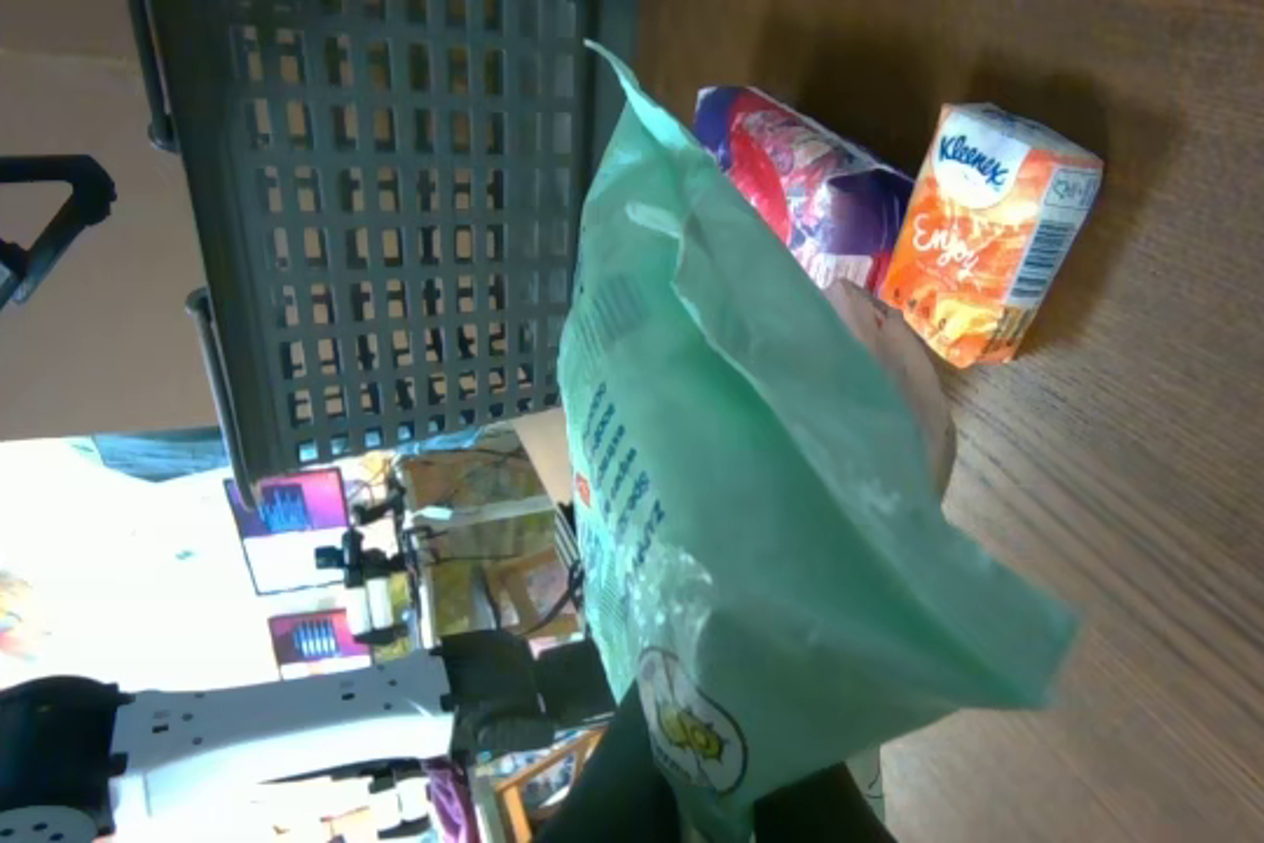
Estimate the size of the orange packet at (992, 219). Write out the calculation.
Real size ≈ 7.8 cm
Edge pixels: (941, 352), (1030, 123)
Size in pixels = √((1030 − 941)² + (352 − 123)²) = 246 px
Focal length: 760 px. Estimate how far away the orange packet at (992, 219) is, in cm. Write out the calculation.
Depth = focal length × real size / size in pixels = 760 × 7.8 / 246 = 24.1 cm
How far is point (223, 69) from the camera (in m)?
0.400
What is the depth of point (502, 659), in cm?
56.7
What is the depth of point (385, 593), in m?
2.185
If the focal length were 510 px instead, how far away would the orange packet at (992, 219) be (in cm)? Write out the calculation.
Depth = focal length × real size / size in pixels = 510 × 7.8 / 246 = 16.2 cm
